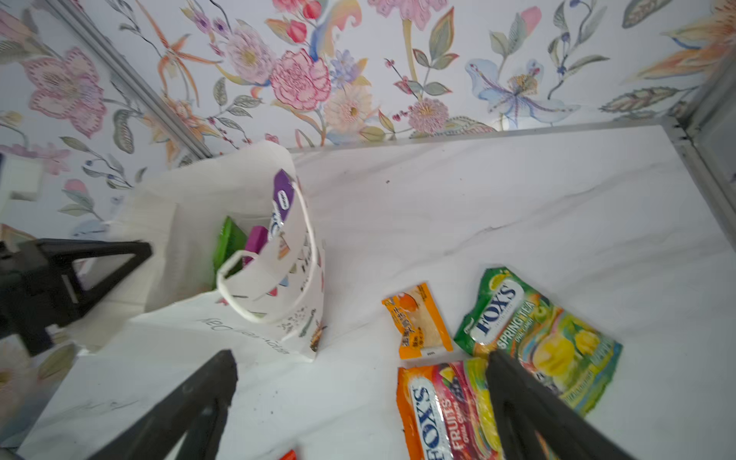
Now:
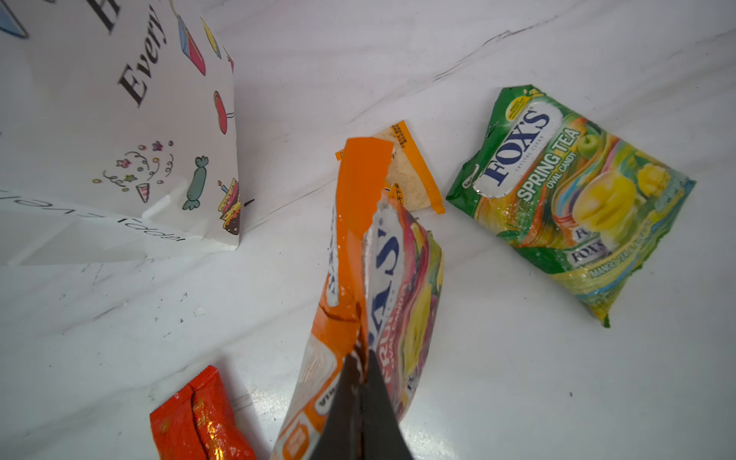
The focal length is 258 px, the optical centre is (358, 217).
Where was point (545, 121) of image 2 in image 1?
[513, 294]
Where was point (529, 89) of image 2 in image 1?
[504, 269]
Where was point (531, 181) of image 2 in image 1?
[505, 335]
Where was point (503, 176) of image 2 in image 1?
[487, 329]
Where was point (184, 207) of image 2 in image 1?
[299, 336]
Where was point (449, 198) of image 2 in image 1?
[455, 339]
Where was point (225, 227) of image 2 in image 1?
[311, 346]
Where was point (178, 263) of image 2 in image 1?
[274, 367]
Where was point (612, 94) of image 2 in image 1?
[562, 275]
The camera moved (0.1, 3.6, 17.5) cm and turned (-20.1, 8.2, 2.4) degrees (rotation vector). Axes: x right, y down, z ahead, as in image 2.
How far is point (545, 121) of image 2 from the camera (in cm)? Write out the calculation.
Match in image 1: (513, 294)
Lens distortion: small
Without the rotation = (513, 294) rotated by (20.1, -8.2, -2.4) degrees = (463, 194)
Disparity in x = 463 - 545 = -82 px
Pixels from centre = 463 - 358 = 105 px
Depth = (focal length * move right - pixels from centre * move ahead) / disparity = (258 * 0.1 - 105 * 17.5) / (-82) = (25.8 - 1837.5) / (-82) = -1811.7 / (-82) = 22.1 cm
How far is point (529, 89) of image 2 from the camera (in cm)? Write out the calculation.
Match in image 1: (504, 269)
Lens distortion: small, but non-square pixels can throw off triangulation
Estimated depth ~ 24.2 cm
